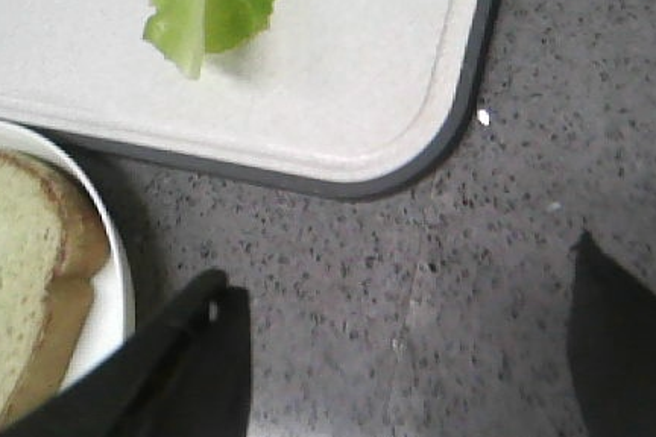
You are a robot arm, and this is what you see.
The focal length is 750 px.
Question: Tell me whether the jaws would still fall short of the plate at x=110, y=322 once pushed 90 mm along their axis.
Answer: yes

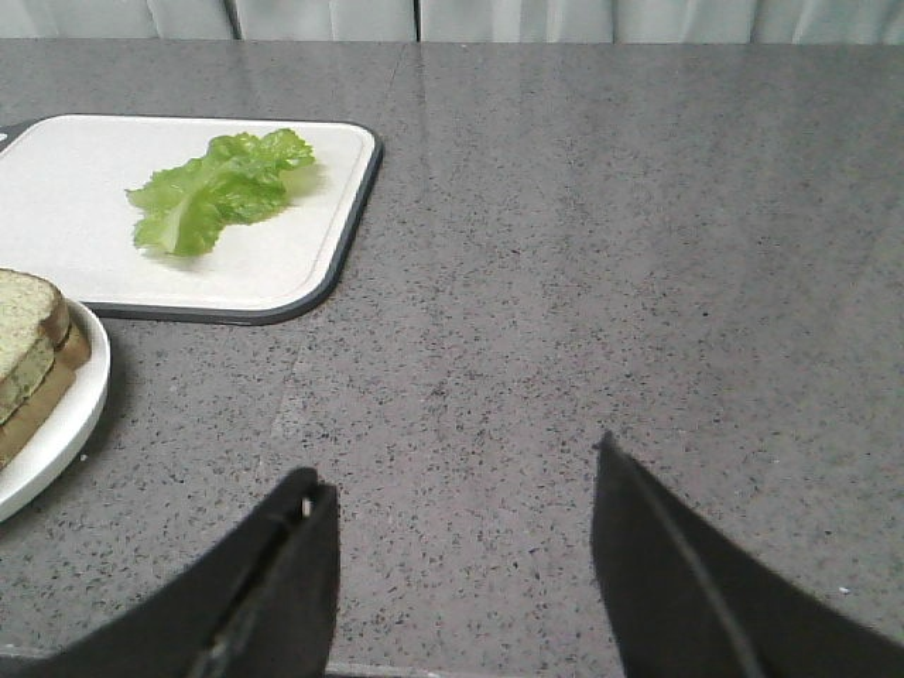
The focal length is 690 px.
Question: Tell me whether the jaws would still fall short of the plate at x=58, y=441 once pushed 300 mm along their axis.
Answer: no

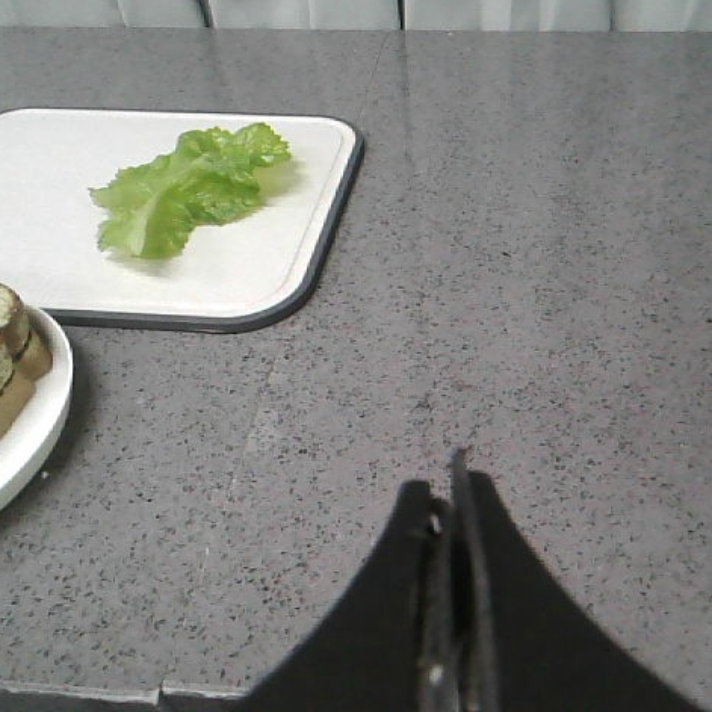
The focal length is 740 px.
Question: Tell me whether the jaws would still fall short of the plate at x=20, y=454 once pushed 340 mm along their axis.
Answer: no

